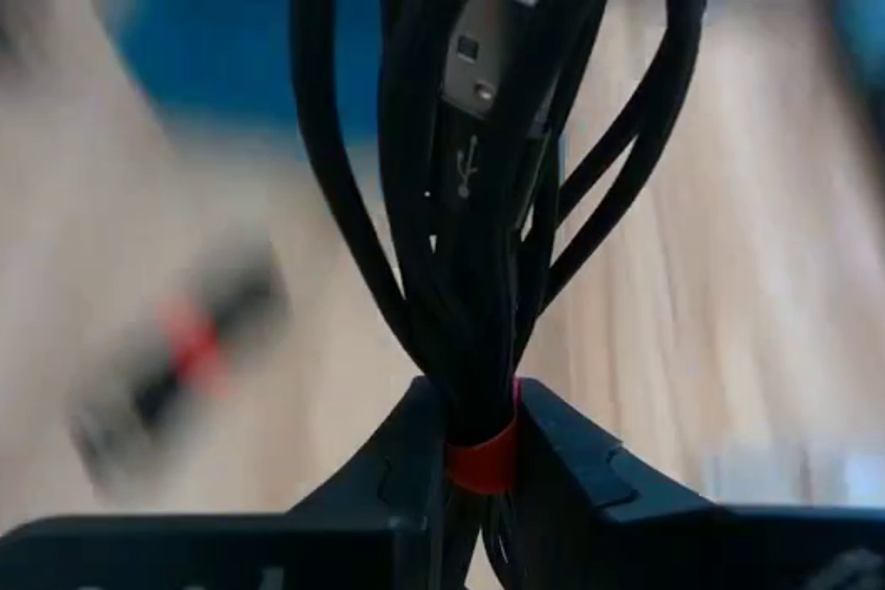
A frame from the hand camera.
1. Wider than 0.06 m? I mean the red strap at 186,324.
No.
